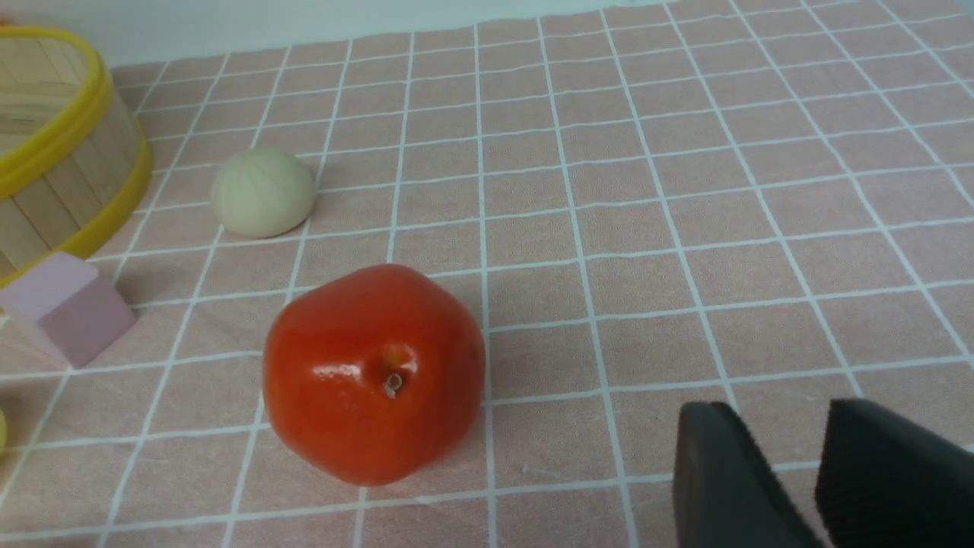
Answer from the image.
estimated width of the red fruit: 7.8 cm
depth to the red fruit: 22.0 cm
